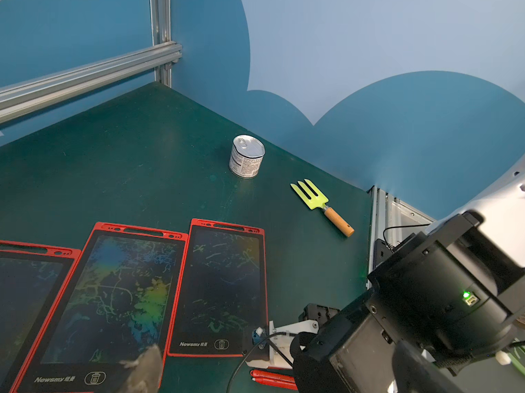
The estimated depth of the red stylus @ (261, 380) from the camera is 0.321 meters.
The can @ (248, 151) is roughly 0.068 meters across.
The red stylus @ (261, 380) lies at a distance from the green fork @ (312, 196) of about 0.378 meters.
